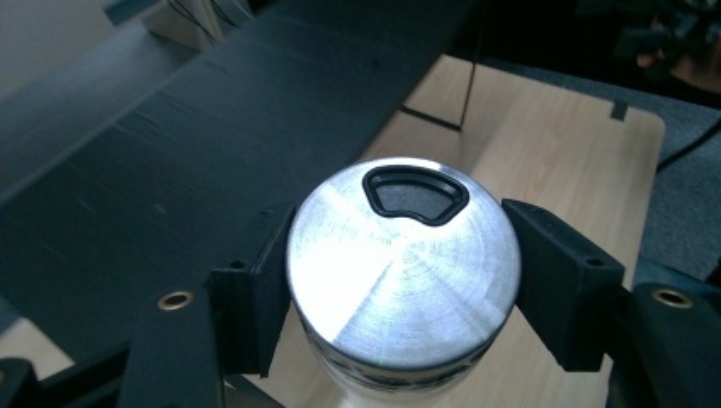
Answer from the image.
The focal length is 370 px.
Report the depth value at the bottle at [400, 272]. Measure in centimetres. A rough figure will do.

8 cm

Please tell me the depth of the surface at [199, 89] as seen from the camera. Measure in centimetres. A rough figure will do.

33 cm

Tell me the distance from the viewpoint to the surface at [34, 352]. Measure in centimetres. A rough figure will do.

45 cm

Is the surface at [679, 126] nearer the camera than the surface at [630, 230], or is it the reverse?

the surface at [630, 230]

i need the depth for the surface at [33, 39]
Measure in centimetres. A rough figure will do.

145 cm

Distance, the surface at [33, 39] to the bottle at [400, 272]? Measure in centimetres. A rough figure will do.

200 cm

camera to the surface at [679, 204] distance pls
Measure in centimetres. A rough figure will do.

116 cm

